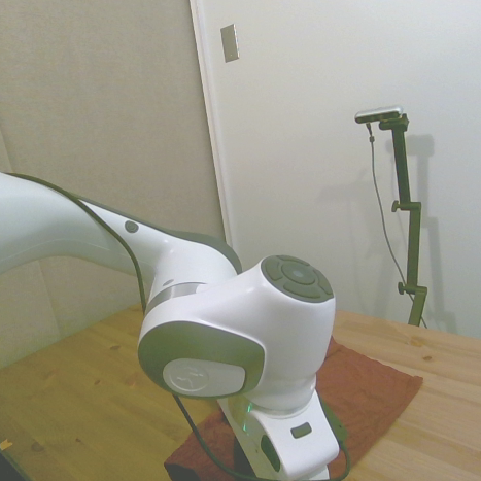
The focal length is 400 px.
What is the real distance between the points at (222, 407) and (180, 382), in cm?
19.0
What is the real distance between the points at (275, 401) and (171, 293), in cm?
14.2
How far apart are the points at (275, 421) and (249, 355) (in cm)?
9.6
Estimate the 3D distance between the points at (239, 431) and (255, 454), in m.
0.038
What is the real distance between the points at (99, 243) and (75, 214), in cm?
4.0
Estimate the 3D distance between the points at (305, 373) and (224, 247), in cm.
16.1
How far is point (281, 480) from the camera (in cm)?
37.9
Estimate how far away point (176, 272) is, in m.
0.395
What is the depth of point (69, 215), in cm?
37.4
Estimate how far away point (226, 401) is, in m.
0.496
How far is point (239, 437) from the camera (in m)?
0.473
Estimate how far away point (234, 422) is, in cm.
48.1
